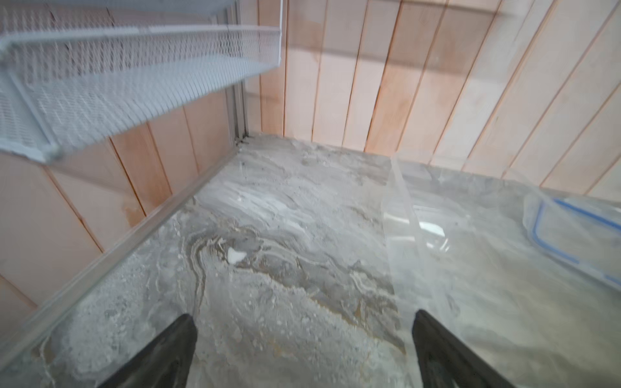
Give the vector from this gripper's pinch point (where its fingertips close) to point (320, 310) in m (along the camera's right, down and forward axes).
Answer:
(0.014, 0.045, 0.102)

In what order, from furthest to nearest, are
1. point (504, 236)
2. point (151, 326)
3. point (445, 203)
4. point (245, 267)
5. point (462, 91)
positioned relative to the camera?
point (462, 91), point (445, 203), point (504, 236), point (245, 267), point (151, 326)

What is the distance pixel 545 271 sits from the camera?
0.816 feet

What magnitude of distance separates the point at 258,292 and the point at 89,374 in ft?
0.41

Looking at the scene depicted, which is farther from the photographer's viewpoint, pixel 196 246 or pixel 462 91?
pixel 462 91

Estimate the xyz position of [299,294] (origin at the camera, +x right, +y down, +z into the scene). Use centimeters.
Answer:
(-0.5, 8.5, 20.7)

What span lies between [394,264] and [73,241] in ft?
1.07

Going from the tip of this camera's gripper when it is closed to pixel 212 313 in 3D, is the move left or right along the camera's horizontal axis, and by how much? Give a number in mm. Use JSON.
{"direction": "left", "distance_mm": 80}

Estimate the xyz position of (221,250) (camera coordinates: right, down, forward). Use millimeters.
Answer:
(-91, 53, 239)

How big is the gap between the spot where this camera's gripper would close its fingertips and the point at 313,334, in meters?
0.10

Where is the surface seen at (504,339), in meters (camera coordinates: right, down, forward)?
(0.175, 0.116, 0.189)

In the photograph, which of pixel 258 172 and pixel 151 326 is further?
pixel 258 172

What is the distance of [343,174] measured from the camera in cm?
37.3

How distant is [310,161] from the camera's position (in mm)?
399

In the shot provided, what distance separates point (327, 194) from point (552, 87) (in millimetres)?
401

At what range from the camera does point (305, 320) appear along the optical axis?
0.19m

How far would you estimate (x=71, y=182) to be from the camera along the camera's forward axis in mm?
216

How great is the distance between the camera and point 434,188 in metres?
0.36

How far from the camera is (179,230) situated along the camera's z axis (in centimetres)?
25.8

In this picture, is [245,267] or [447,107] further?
[447,107]

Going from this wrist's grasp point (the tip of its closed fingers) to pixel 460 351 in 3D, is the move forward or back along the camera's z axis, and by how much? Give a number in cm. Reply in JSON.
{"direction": "back", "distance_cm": 2.4}

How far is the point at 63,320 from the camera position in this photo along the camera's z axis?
0.18 m

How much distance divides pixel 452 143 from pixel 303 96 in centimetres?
30.4

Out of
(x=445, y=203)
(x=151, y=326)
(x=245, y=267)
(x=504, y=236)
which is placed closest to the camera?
(x=151, y=326)

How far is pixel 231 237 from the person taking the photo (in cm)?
25.3

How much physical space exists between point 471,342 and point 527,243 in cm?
18.5

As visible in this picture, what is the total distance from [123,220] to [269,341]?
0.711ft
